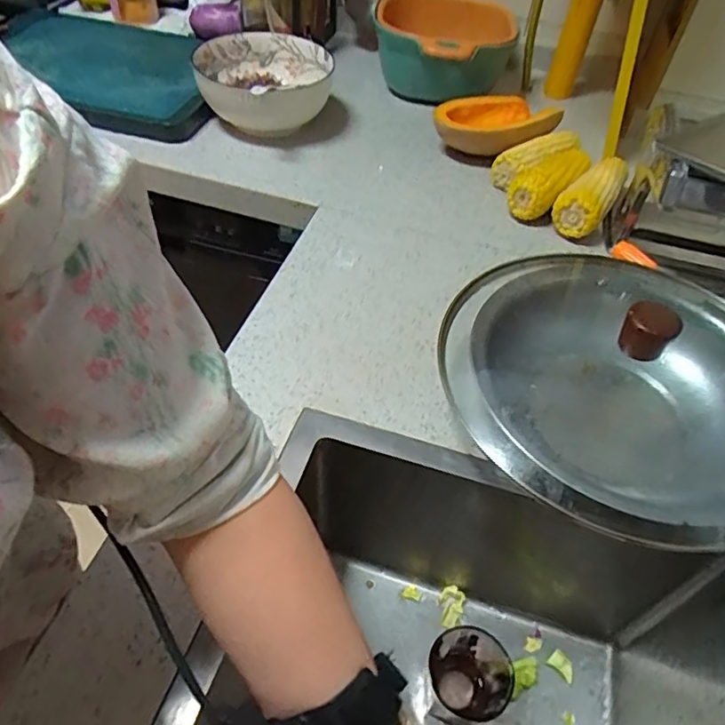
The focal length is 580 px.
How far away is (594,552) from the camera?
2.017 ft

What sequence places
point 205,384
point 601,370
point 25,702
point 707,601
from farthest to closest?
point 601,370
point 707,601
point 25,702
point 205,384

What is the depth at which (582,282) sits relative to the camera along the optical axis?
0.60 metres

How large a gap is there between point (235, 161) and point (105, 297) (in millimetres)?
687

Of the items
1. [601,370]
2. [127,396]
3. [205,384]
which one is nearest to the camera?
[127,396]

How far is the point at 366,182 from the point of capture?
0.87 m

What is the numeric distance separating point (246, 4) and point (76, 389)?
3.695 ft

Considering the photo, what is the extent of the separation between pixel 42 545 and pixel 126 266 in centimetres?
43.3

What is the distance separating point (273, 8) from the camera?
3.647 feet

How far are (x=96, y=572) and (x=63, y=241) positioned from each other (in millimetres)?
303

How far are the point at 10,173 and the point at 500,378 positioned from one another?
1.566 ft

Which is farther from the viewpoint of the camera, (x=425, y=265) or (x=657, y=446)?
(x=425, y=265)

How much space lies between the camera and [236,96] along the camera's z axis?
2.619 feet

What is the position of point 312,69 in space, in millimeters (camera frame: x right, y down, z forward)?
(-83, -485, 954)

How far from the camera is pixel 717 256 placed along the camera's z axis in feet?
2.36

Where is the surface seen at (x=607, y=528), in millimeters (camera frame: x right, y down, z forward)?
(170, 115, 401)

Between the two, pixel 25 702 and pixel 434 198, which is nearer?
pixel 25 702

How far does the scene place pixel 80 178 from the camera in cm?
21.2

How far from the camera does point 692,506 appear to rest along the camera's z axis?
0.44 metres

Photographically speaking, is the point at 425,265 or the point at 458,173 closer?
the point at 425,265

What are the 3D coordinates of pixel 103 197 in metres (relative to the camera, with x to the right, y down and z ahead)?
(-0.099, -0.063, 0.219)

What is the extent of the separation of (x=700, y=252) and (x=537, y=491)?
1.590ft

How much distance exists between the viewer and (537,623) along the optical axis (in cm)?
61.7
